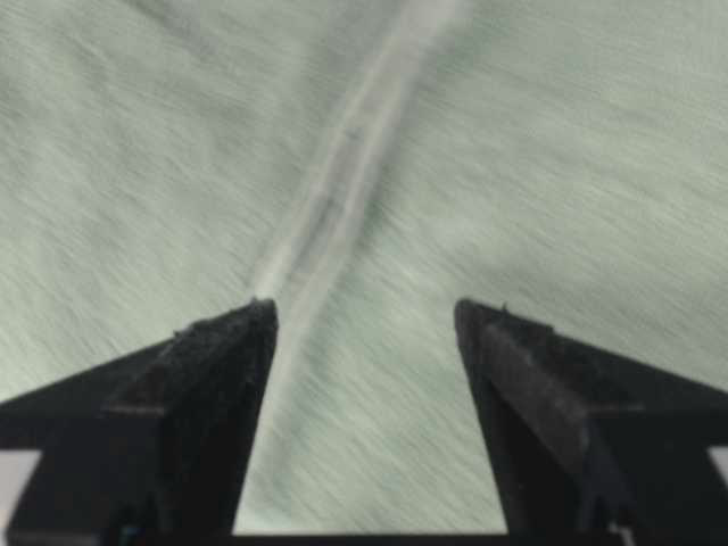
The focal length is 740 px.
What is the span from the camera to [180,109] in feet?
0.88

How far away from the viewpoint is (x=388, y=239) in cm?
25.5

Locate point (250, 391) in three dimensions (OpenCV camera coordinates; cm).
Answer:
(-1.9, 1.9, 13.2)

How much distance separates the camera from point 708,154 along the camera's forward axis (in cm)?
24.7

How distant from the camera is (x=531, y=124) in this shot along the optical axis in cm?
25.5

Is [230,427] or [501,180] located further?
[501,180]

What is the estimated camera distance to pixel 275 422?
252mm

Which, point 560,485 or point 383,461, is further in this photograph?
point 383,461

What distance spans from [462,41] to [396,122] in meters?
0.04

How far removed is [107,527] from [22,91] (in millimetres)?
241

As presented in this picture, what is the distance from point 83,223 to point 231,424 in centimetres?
16.9

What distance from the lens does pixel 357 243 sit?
25.6cm

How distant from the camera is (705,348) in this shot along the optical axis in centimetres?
24.3

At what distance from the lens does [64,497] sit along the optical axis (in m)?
0.08

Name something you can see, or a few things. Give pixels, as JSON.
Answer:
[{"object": "hem band", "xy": [341, 172]}]

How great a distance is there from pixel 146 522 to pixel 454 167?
196mm

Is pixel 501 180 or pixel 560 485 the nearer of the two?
pixel 560 485

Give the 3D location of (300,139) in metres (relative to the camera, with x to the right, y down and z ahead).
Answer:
(-0.021, -0.052, 0.265)
